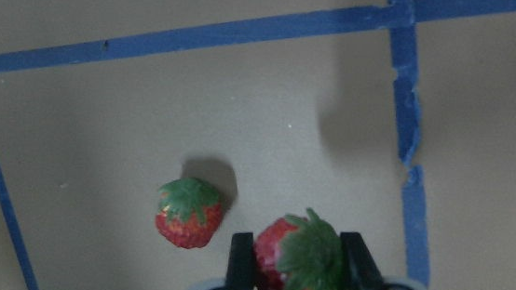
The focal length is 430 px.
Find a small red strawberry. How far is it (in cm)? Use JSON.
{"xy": [189, 217], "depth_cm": 19.6}
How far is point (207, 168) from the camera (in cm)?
21.2
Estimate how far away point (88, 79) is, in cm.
21.9
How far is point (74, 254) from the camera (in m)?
0.26
